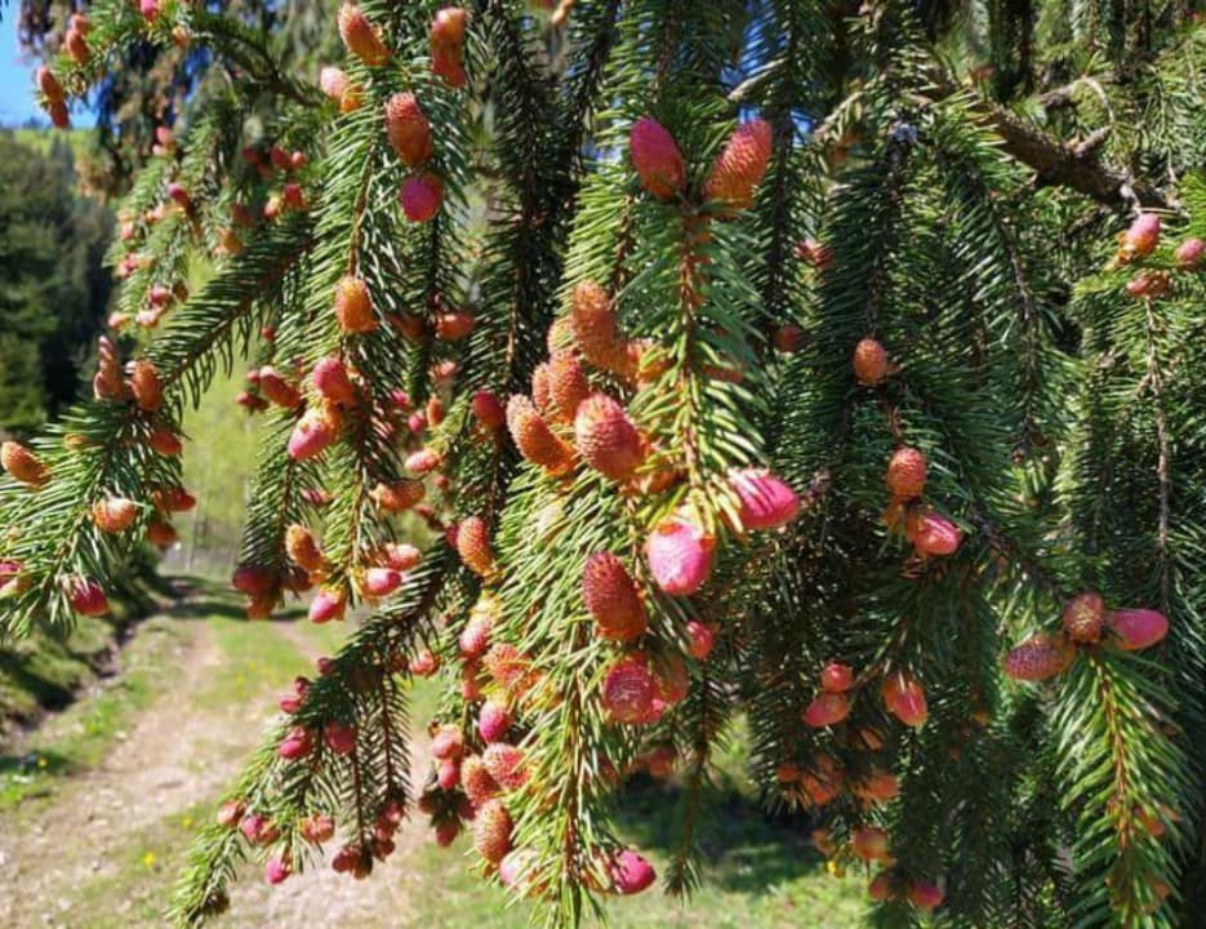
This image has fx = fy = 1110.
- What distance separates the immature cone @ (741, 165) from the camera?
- 309 millimetres
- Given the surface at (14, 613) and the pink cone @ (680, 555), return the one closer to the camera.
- the pink cone @ (680, 555)
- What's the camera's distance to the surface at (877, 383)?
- 399 millimetres
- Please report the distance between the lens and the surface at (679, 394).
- 285 millimetres
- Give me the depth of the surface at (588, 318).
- 295 millimetres
